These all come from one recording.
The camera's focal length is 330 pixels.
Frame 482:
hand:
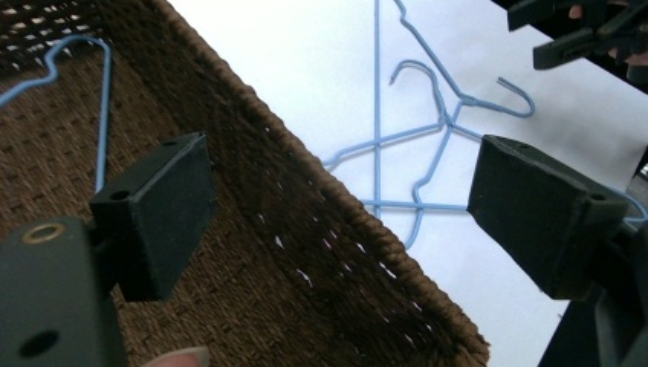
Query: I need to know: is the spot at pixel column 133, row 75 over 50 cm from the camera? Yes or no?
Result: No
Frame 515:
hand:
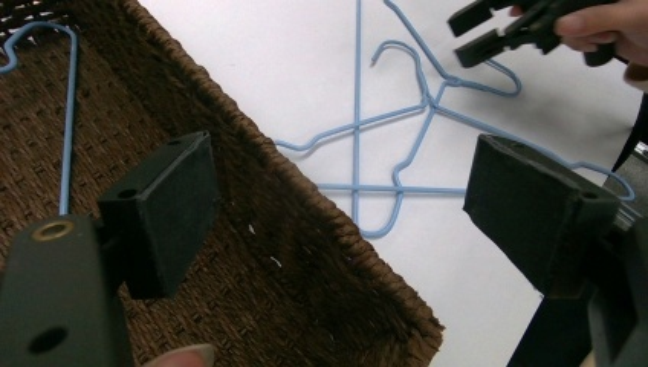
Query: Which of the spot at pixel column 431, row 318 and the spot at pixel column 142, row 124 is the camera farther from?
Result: spot at pixel column 142, row 124
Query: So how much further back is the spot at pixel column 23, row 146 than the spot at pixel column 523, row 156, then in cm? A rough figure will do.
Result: 16
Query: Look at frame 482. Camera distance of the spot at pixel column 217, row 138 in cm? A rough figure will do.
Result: 22
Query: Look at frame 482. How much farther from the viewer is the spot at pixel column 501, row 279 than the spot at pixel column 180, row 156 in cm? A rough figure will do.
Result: 19
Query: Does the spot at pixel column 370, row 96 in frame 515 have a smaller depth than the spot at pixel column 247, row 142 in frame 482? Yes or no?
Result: No
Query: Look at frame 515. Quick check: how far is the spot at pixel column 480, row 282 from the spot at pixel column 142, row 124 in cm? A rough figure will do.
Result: 29
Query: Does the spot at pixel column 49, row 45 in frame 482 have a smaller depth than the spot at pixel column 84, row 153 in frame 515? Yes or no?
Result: No
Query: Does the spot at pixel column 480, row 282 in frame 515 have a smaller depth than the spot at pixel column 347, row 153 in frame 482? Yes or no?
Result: Yes
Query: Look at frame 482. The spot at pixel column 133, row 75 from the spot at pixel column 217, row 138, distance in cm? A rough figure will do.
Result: 15
